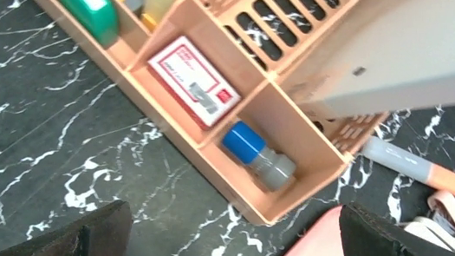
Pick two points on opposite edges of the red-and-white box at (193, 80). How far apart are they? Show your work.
Physical size ≈ 3.8 cm
Opposite edges: (177, 96), (211, 65)
Size in pixels = sqrt((211 - 177)^2 + (96 - 65)^2) = 46 px
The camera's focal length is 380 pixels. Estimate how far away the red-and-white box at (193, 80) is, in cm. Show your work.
Distance = focal length * physical size / size in pixels = 380 * 3.8 / 46 = 31.4 cm
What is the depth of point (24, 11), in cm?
30.7
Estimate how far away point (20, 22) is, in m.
0.305
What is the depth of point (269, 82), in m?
0.263
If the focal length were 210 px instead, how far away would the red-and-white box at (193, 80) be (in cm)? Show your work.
Distance = focal length * physical size / size in pixels = 210 * 3.8 / 46 = 17.3 cm
